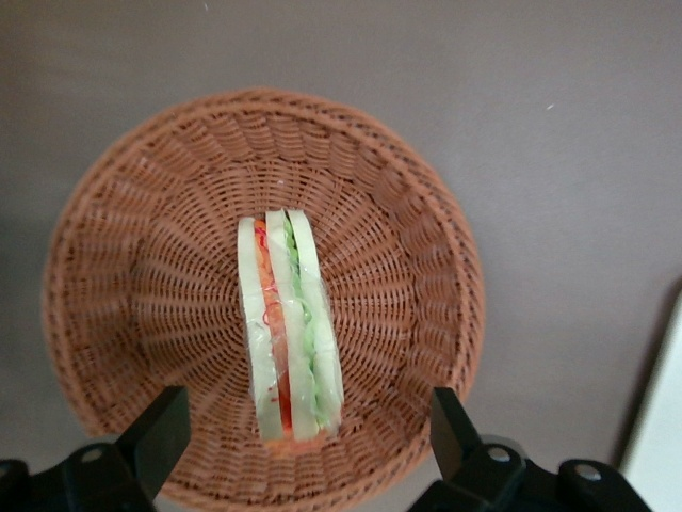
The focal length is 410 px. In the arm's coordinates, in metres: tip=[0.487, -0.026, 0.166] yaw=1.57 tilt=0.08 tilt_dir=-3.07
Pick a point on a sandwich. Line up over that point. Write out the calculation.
Sandwich: pixel (296, 386)
Going straight down, the gripper lands at: (321, 350)
Offset right in the image ≈ -0.012 m
Offset up in the image ≈ -0.016 m
Image right, in the arm's axes = (cos(yaw), sin(yaw)) = (cos(1.57), sin(1.57)) = (0.001, 1.000)
Image up, in the arm's axes = (-sin(yaw), cos(yaw)) = (-1.000, 0.001)
Move = offset right · image right + offset up · image up = -0.012 · (0.001, 1.000) + (-0.016) · (-1.000, 0.001) = (0.016, -0.012) m
Target = tip + move = (0.487, -0.026) + (0.016, -0.012) = (0.503, -0.038) m
Length of the move = √(0.016² + (-0.012)²) = 0.02000 m
Lined up before the move (within 0.02 m)? 0.02000 ≥ 0.02, so no
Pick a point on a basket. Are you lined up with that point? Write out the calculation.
Basket: pixel (143, 315)
Going straight down, the gripper lands at: (321, 350)
Offset right in the image ≈ -0.143 m
Offset up in the image ≈ -0.001 m
Image right, in the arm's axes = (cos(yaw), sin(yaw)) = (cos(1.57), sin(1.57)) = (0.001, 1.000)
Image up, in the arm's axes = (-sin(yaw), cos(yaw)) = (-1.000, 0.001)
Move = offset right · image right + offset up · image up = -0.143 · (0.001, 1.000) + (-0.001) · (-1.000, 0.001) = (0.001, -0.143) m
Target = tip + move = (0.487, -0.026) + (0.001, -0.143) = (0.488, -0.169) m
Length of the move = √(0.001² + (-0.143)²) = 0.143 m
Lined up (within 0.02 m)? 0.143 ≥ 0.02, so no
